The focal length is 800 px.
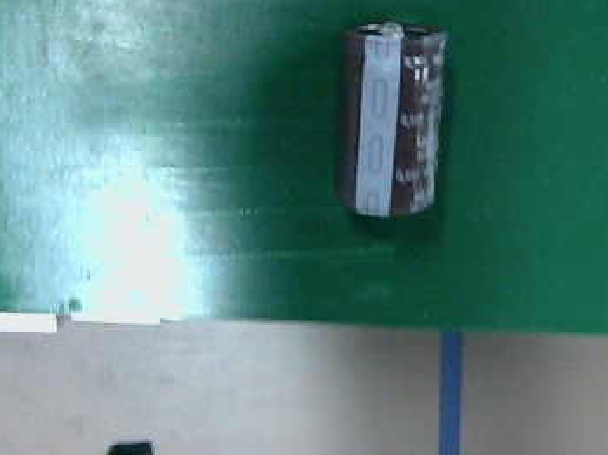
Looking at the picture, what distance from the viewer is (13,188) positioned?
0.256 m

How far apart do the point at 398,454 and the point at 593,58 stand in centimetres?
21.7

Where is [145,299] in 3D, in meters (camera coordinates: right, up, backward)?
(-0.053, -0.024, -0.272)

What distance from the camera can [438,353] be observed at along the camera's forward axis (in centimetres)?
36.1

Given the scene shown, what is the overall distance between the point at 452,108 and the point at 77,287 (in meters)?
0.135

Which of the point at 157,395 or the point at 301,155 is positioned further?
the point at 157,395

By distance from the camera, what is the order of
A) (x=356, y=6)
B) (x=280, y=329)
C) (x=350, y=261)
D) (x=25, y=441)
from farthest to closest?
1. (x=25, y=441)
2. (x=280, y=329)
3. (x=350, y=261)
4. (x=356, y=6)

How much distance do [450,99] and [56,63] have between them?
12.0cm

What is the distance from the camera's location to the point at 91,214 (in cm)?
26.0

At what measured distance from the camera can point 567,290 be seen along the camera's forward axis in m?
0.271

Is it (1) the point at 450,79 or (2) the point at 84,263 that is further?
(2) the point at 84,263

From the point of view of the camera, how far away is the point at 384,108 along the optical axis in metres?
0.233

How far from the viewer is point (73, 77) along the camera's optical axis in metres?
0.242

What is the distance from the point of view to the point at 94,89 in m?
0.243

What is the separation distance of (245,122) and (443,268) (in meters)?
0.082

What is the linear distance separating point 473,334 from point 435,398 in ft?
0.120

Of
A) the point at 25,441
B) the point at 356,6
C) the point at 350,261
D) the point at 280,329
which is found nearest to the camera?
the point at 356,6

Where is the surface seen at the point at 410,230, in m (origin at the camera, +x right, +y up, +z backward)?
(0.035, -0.001, -0.262)

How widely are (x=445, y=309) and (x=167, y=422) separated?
16.2cm

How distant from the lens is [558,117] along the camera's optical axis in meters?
0.247

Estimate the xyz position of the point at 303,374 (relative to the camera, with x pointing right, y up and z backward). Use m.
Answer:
(0.000, -0.065, -0.365)

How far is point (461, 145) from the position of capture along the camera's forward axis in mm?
250

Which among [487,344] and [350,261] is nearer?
[350,261]
